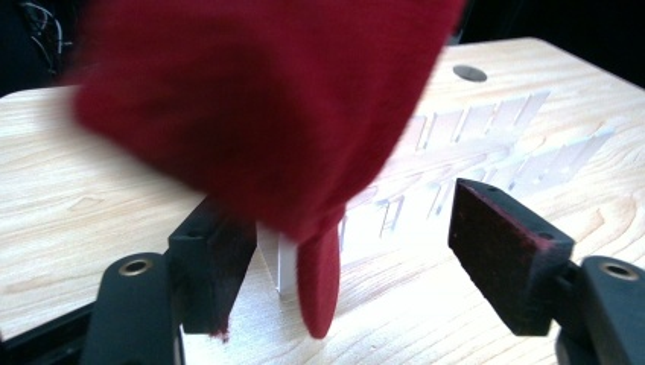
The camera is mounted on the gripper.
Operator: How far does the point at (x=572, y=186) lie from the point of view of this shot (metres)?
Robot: around 0.319 m
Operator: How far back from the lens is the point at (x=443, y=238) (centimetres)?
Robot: around 25.6 cm
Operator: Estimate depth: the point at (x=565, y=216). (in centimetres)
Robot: around 28.8 cm
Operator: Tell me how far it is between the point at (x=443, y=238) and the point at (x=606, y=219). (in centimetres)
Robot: around 16.4 cm
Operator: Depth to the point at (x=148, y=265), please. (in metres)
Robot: around 0.066 m
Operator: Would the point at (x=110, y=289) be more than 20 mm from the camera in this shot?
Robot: yep
